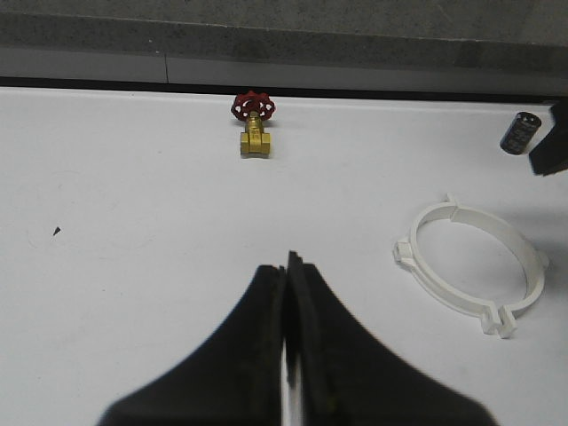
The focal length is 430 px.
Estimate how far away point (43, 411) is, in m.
0.300
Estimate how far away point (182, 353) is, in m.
0.337
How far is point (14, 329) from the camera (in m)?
0.338
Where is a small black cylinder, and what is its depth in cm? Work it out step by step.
Location: (525, 124)
Opposite edges: (510, 127), (530, 139)
Size in the image = sqrt((530 - 510)^2 + (139 - 127)^2) = 23 px
Real size: about 2.7 cm
Depth = focal length * real size / size in the image = 430 * 2.7 / 23 = 50.5 cm
